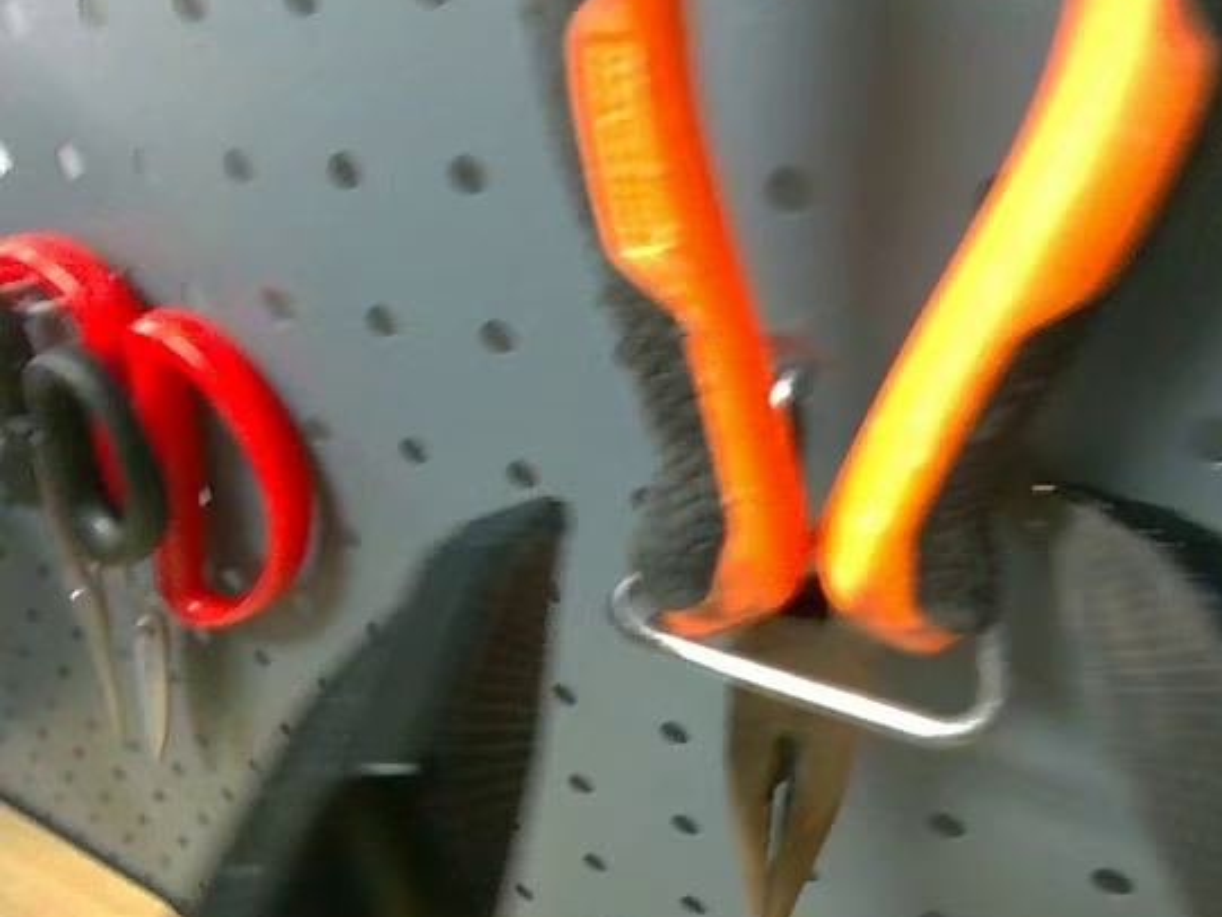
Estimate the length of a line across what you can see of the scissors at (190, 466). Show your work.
Physical size ≈ 7.4 cm
Endpoints: (114, 271), (250, 616)
Apparent size = √((250 - 114)² + (616 - 271)²) = 371 px
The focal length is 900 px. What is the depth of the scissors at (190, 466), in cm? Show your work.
Distance from the camera = focal length × physical size / apparent size = 900 × 7.4 / 371 = 18.0 cm
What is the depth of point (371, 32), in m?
0.12
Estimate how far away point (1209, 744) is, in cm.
7.2
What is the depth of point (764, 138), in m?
0.11
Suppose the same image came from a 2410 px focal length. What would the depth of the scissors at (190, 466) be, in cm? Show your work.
Distance from the camera = focal length × physical size / apparent size = 2410 × 7.4 / 371 = 48.1 cm
